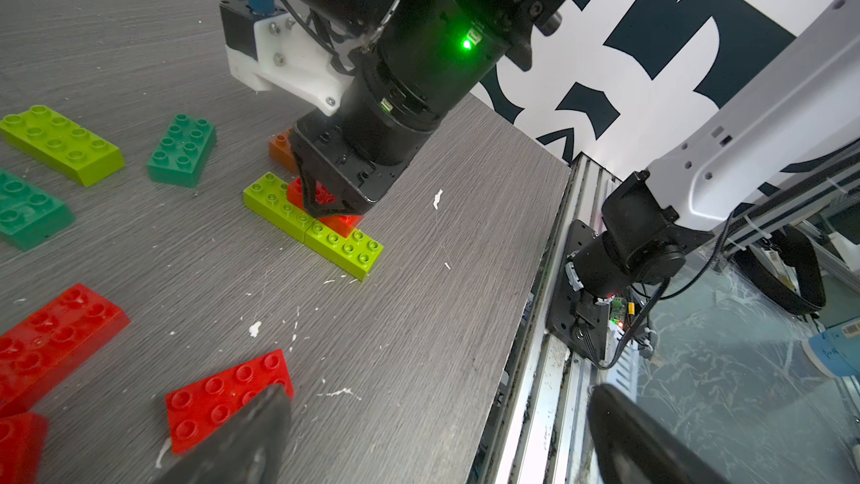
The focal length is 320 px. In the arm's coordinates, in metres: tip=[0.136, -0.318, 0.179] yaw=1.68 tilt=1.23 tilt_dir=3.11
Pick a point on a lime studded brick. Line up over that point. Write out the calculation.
Lime studded brick: at (73, 158)
Spot straight below the gripper: (335, 473)
Gap right in the image: about -0.229 m
Gap up in the image: about 0.162 m
Image right, in the arm's axes = (cos(yaw), sin(yaw)) = (cos(1.68), sin(1.68)) = (-0.109, 0.994)
Image up, in the arm's axes = (-sin(yaw), cos(yaw)) = (-0.994, -0.109)
Move = gap right * image right + gap up * image up = -0.229 * (-0.109, 0.994) + 0.162 * (-0.994, -0.109) = (-0.136, -0.245) m
Target = tip + move = (0.136, -0.318) + (-0.136, -0.245) = (0.000, -0.563) m
Length of the move = sqrt((-0.136)^2 + (-0.245)^2) = 0.280 m
Lined up before the move (within 0.02 m)? 0.280 >= 0.02, so no
